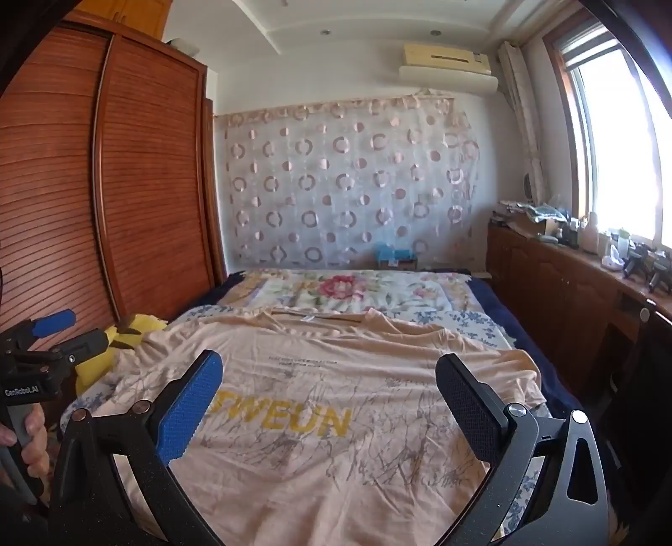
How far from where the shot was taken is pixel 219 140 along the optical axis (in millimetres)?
2045

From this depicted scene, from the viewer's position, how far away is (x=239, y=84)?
6.152 ft

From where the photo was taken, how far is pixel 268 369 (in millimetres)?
353

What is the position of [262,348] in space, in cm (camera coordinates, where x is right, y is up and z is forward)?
(-10.9, -11.5, 40.6)

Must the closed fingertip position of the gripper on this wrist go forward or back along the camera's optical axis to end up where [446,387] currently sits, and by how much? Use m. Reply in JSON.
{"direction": "back", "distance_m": 0.040}

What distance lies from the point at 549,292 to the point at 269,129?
242.1 centimetres

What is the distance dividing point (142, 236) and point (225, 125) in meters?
1.695

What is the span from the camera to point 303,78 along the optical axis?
179.6cm

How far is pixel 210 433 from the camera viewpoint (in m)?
0.234

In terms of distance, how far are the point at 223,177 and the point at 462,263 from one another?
2.304m

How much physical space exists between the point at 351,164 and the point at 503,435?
2.167 metres

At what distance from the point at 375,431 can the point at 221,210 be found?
7.953 feet

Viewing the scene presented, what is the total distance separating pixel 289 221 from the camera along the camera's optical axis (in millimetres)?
2207

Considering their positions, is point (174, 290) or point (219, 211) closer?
point (174, 290)

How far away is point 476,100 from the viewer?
1.597 metres

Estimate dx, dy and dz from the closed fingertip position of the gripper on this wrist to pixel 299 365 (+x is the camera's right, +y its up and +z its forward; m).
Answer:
(-0.043, -0.089, 0.229)

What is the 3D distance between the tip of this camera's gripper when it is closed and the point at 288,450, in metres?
0.168

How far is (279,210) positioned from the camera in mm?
2188

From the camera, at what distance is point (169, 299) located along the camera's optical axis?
1.055m

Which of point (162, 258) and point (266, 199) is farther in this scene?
point (266, 199)

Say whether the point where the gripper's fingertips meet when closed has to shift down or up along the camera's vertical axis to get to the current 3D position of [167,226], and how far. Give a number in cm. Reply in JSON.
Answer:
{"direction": "up", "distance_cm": 28.1}

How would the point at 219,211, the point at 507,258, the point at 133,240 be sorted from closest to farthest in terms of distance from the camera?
the point at 133,240, the point at 507,258, the point at 219,211

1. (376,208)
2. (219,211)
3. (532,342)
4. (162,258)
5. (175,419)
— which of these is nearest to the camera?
(175,419)

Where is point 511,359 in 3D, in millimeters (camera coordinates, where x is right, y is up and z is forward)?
(266, -118, 295)

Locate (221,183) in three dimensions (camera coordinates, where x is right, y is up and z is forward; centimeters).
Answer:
(-101.3, 89.6, 217.5)

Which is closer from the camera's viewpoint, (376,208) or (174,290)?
(174,290)

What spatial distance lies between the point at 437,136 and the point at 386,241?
1018 mm
